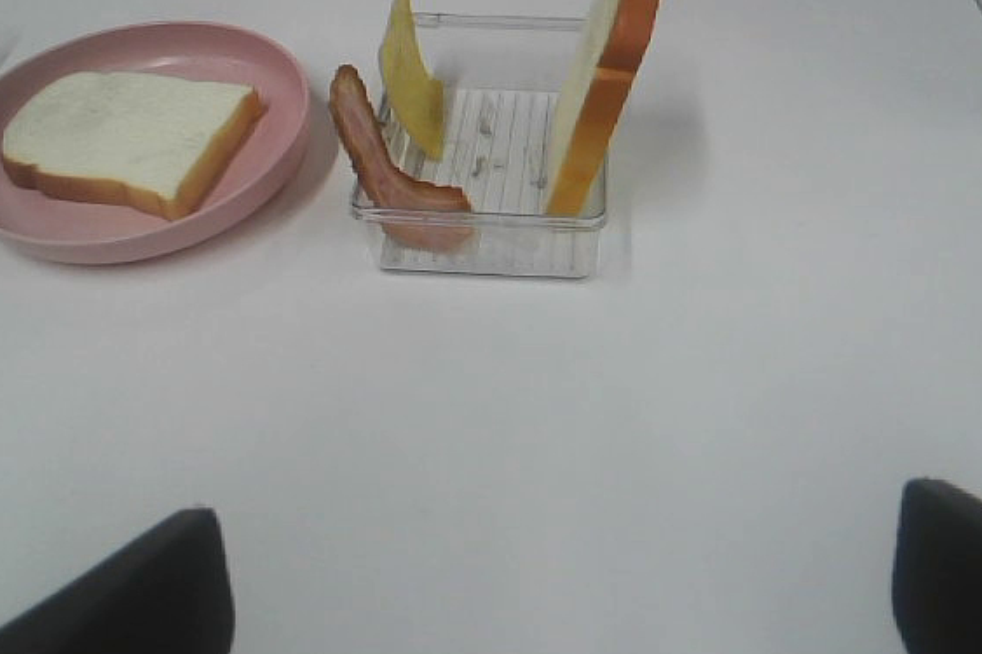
I need the width of the bread near 138,140. Tell me briefly.
The bread near 138,140: about 13.1 cm.
Depth estimate for the plate, please. Tell me briefly.
Depth: 49.4 cm.
Tell me the distance from the camera to the bread near 138,140. Tell me briefly.
Approximately 51.3 cm.
